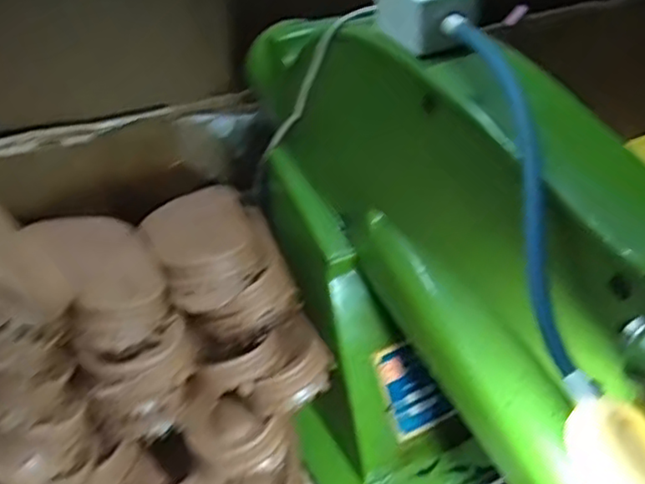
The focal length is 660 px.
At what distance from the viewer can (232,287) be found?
459 millimetres

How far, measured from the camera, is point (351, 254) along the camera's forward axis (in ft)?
1.65

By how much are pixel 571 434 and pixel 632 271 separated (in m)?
0.07

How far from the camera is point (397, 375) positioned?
52.3 cm

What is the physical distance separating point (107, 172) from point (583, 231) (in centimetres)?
48.6

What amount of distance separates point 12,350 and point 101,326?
65 millimetres

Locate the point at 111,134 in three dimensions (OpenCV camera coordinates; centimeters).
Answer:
(-19.7, -10.1, 62.4)

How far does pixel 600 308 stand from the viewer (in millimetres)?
278

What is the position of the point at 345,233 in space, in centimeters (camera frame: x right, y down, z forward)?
(1.8, -0.7, 50.9)

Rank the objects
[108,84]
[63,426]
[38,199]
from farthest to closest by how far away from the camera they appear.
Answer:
[108,84] → [38,199] → [63,426]

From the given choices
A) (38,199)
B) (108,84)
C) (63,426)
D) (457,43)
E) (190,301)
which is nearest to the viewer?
(457,43)

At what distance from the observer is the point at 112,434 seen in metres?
0.48

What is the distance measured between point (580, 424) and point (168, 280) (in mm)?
308

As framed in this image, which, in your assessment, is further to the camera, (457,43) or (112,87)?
(112,87)

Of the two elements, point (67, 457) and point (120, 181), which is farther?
point (120, 181)

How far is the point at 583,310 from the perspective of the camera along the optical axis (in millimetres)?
287

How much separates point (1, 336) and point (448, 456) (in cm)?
35.2

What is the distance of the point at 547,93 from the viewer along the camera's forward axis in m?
0.33

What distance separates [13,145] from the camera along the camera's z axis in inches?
23.19

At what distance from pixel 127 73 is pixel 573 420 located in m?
0.57

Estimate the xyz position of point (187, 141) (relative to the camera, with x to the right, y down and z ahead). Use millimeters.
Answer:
(-135, -101, 666)

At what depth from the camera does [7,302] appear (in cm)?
36.8

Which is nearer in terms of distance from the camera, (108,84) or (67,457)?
(67,457)
